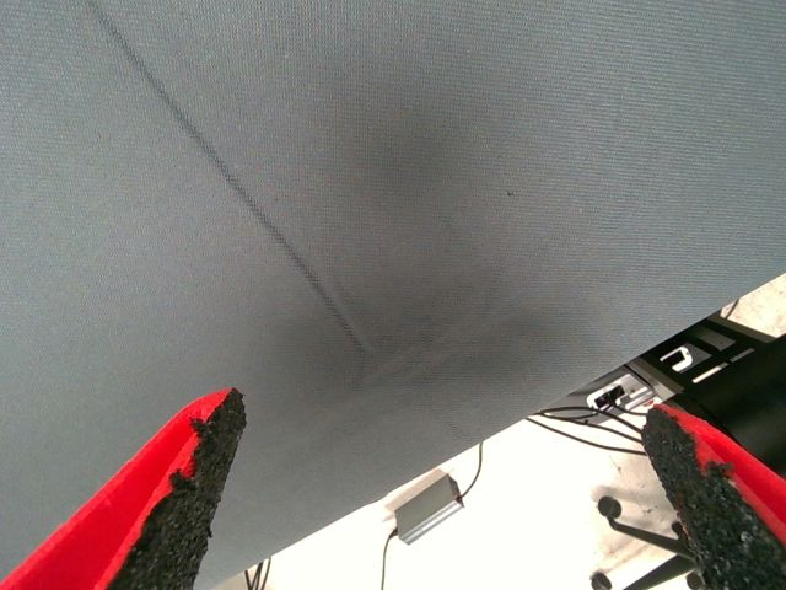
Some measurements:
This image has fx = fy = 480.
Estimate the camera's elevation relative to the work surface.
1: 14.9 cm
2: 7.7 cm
1
